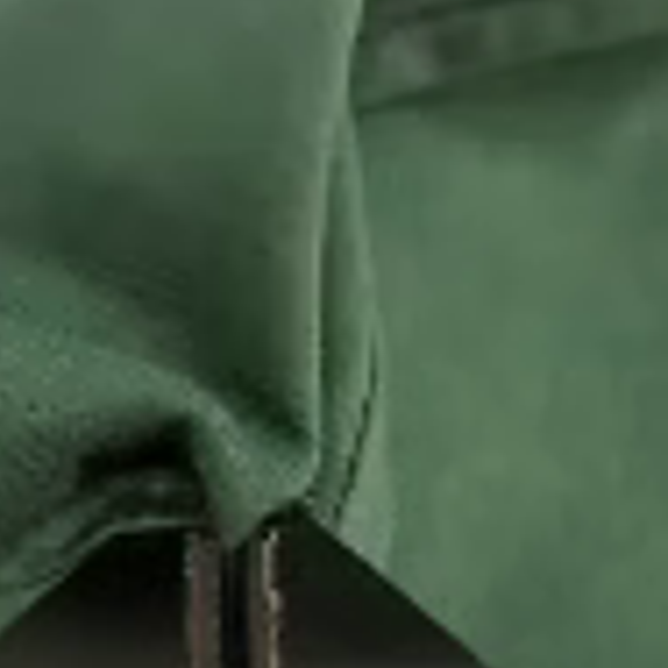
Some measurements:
The range from the camera to the spot at <508, 10> is 21.4 centimeters.
The Euclidean distance from the spot at <593, 174> to the spot at <522, 145> measures 1.2 centimeters.
The depth of the spot at <522, 145> is 22.7 centimeters.
